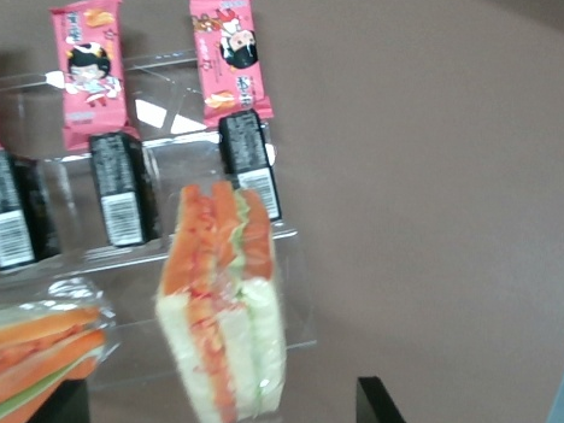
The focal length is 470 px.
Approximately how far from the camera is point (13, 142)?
411 millimetres

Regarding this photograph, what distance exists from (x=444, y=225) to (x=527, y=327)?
0.14m

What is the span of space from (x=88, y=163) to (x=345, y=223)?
0.25 metres

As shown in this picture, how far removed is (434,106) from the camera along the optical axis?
468mm

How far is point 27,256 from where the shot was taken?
0.28m

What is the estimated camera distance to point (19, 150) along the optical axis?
412mm

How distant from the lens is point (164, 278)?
19.2 centimetres

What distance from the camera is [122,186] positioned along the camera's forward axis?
0.28 metres

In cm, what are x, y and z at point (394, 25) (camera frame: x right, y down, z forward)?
(10.9, -18.1, 46.3)

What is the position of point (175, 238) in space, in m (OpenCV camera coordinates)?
(-0.052, 0.013, 0.224)

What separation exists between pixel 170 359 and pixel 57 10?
12.46 inches

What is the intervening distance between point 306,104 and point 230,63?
10.2cm

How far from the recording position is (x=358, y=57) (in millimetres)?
458

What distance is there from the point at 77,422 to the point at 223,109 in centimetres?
28.4

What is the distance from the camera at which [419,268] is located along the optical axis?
1.526 ft

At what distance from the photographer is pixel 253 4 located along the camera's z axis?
0.45m

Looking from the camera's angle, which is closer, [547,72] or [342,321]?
[342,321]

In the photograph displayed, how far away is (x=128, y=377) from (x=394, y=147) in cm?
33.7

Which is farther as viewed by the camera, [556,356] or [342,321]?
[556,356]

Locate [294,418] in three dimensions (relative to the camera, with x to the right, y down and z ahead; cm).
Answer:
(1.2, 20.2, 44.6)
